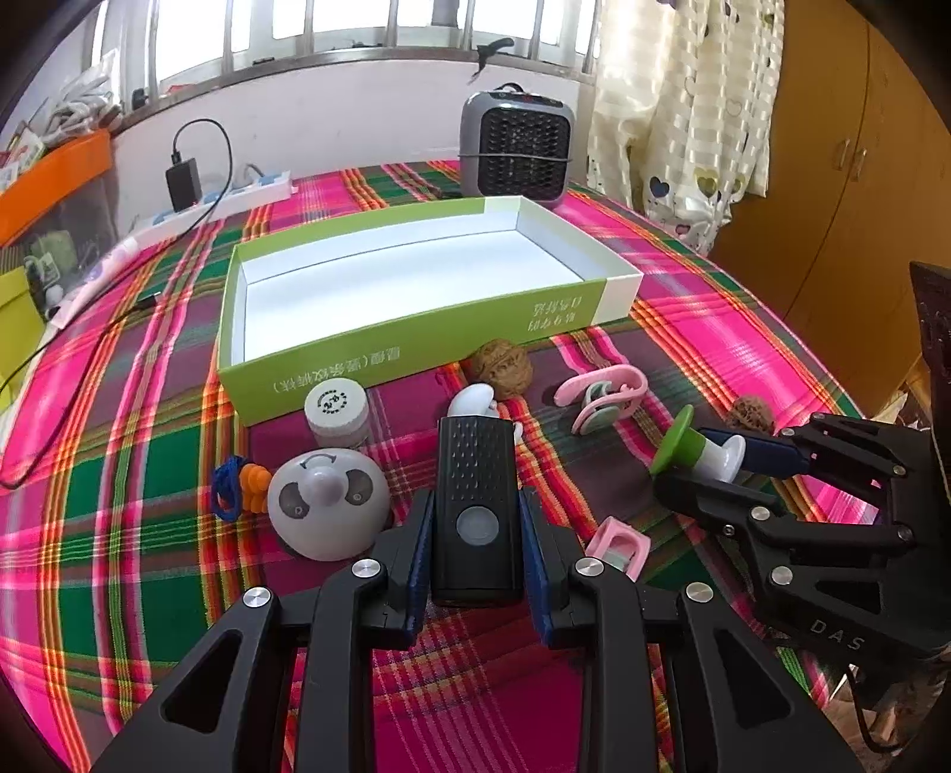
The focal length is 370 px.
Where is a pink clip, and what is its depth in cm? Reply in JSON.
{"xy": [604, 395], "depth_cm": 16.6}
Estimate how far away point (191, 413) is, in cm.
15.0
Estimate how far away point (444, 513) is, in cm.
10.9
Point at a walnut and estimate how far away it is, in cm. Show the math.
Position in the image: (497, 369)
Opposite edges: (476, 351), (528, 385)
Size in the image = √((528 - 476)² + (385 - 351)²) = 62 px
Real size ≈ 2.8 cm
Distance = focal length · real size / size in the image = 370 · 2.8 / 62 = 16.7 cm
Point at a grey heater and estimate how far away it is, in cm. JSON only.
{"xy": [515, 148], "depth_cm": 29.3}
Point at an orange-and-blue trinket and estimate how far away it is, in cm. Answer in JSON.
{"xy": [240, 487], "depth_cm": 11.1}
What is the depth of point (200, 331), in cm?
19.1
